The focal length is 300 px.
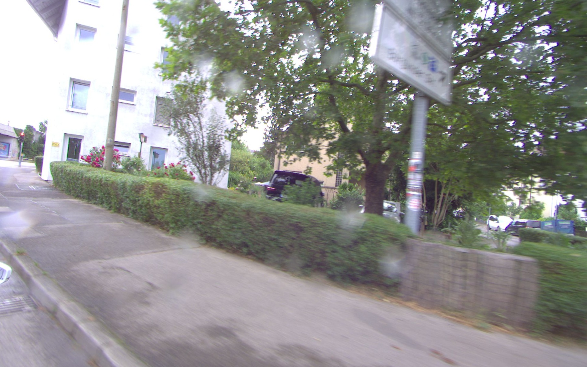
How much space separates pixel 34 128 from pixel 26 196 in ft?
234

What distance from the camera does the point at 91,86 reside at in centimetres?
1580

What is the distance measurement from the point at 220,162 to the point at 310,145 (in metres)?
3.24

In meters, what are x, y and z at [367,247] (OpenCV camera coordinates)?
(1.04, 0.86, 4.21)

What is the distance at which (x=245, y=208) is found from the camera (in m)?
5.18

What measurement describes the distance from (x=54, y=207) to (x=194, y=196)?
5.02m

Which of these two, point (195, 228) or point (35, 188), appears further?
point (35, 188)

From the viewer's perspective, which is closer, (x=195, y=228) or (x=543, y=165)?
(x=195, y=228)

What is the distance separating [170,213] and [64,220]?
2.32m

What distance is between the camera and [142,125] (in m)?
16.6

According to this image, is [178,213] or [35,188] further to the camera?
[35,188]

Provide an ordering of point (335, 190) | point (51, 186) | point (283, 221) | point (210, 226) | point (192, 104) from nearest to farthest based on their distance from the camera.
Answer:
1. point (283, 221)
2. point (210, 226)
3. point (192, 104)
4. point (51, 186)
5. point (335, 190)

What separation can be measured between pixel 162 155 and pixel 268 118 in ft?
31.1

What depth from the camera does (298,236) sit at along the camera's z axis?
4.67 meters

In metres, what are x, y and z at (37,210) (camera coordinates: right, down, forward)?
(-6.21, 0.64, 7.34)

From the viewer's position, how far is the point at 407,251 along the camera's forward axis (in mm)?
4169

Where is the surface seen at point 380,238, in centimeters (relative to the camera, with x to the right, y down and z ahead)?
(122, 73, 418)

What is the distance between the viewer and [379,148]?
28.6 feet

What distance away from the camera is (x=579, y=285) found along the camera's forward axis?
3369 millimetres

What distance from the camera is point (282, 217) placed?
4.77m

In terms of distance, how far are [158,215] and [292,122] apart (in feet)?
14.0

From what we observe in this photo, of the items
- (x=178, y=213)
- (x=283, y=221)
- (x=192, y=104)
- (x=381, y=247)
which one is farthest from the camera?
(x=192, y=104)

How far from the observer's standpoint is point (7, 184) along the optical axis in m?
11.9
